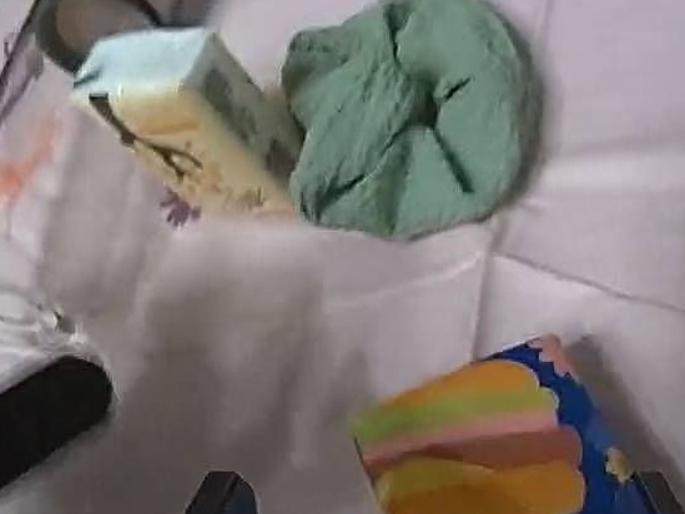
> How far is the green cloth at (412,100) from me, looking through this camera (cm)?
Somewhere near 22.6 cm.
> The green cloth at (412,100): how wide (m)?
My estimate is 0.070 m.
